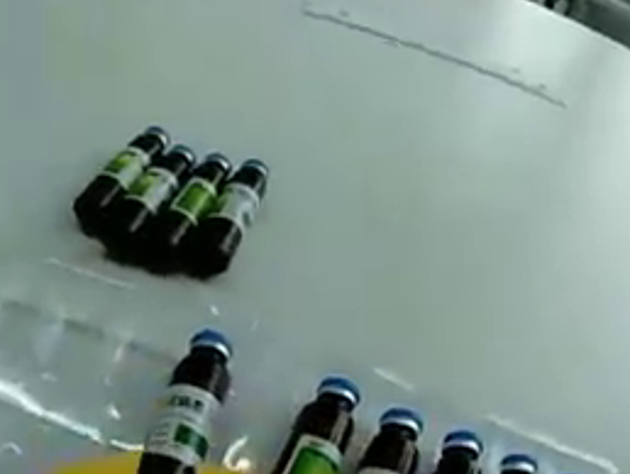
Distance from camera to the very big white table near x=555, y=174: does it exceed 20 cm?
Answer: Yes
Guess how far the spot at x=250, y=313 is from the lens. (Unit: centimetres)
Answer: 20.2
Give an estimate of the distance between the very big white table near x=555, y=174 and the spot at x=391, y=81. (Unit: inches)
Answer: 6.0
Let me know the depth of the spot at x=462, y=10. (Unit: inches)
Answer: 27.0
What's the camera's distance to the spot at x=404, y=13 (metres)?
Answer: 0.582
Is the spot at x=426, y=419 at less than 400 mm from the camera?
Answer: Yes
